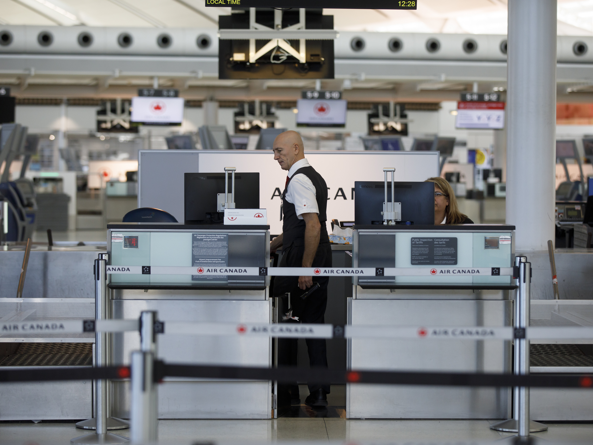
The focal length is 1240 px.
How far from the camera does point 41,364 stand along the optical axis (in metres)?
6.88

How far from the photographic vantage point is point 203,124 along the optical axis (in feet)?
84.3

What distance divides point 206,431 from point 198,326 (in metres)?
2.14

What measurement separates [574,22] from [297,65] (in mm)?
18589

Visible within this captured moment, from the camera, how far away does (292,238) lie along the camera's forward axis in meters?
7.18

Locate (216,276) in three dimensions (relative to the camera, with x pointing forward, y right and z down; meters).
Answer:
(6.63, -0.43, 0.29)

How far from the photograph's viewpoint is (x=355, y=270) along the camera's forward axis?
6.33 metres

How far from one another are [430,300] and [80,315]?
193 cm

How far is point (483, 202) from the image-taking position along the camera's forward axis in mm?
26931

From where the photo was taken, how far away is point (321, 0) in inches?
299

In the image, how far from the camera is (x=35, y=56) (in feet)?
74.6

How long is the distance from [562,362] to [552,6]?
396 centimetres

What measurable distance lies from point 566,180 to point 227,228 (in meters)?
22.3

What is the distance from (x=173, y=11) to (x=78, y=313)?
76.5 ft

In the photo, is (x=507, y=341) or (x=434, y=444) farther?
(x=507, y=341)

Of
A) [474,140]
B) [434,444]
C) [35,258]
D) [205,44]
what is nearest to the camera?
[434,444]

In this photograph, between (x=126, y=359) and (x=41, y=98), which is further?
(x=41, y=98)

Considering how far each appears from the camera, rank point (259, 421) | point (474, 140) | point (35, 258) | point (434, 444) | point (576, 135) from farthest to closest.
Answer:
point (474, 140), point (576, 135), point (35, 258), point (259, 421), point (434, 444)

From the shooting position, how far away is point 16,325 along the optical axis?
174 inches

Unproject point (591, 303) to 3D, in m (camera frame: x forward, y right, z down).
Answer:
(6.77, 1.61, 0.44)

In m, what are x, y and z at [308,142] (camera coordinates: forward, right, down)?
(40.06, 0.40, -2.58)

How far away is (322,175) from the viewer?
1205cm

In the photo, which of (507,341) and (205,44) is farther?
(205,44)
